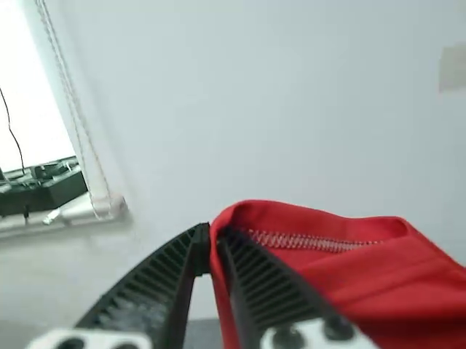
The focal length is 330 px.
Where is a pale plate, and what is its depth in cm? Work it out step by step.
Position in the image: (453, 66)
Edge pixels: (452, 45), (452, 90)
Apparent size = 90 - 45 = 45 px
True size ≈ 6.1 cm
Depth = focal length · true size / apparent size = 330 · 6.1 / 45 = 44.7 cm
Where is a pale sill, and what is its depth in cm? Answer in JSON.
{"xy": [65, 214], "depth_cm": 61.7}
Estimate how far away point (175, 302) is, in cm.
8.9
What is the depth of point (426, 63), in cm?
46.3
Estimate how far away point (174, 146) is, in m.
0.56
